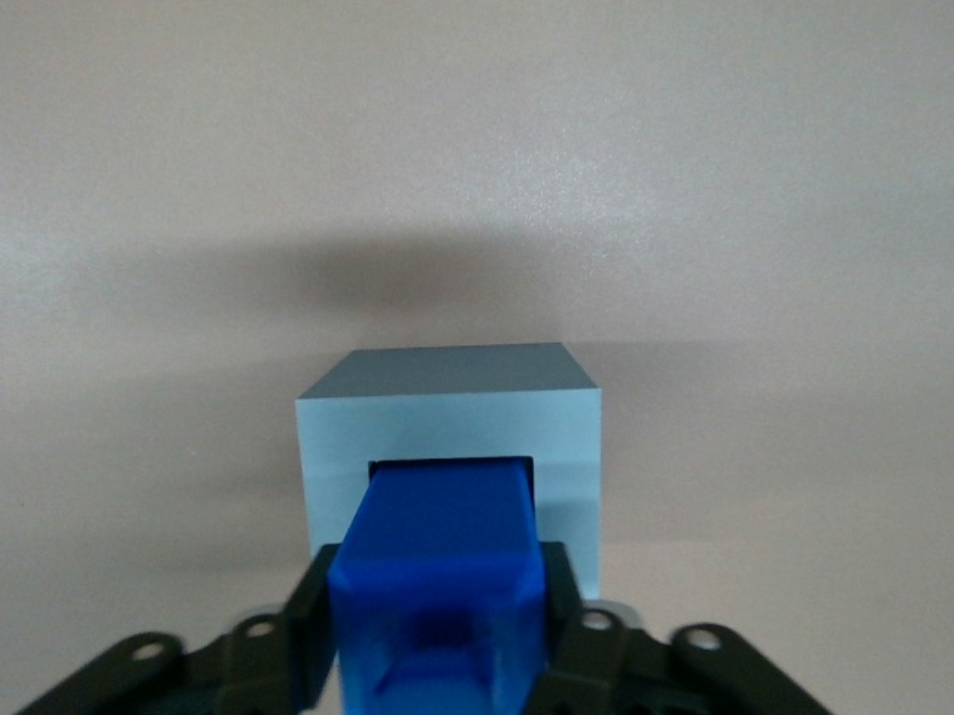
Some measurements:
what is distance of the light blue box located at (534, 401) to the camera 0.167 m from the camera.
